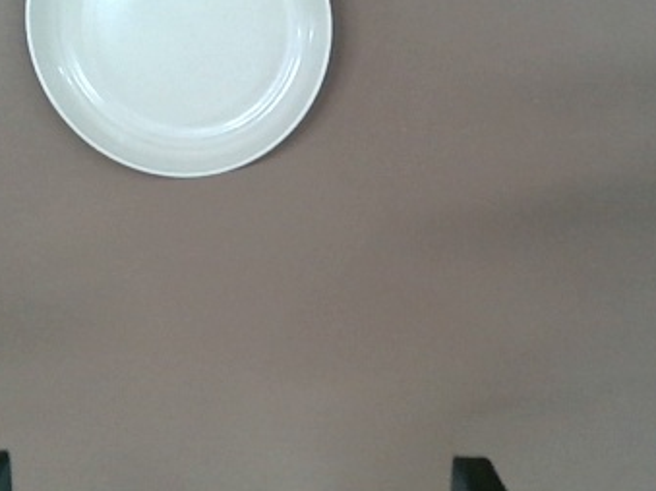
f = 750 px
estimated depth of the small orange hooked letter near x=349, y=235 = not found
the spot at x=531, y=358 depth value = 59.8 centimeters
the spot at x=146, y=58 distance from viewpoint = 49.7 centimeters
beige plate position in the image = x=180, y=22
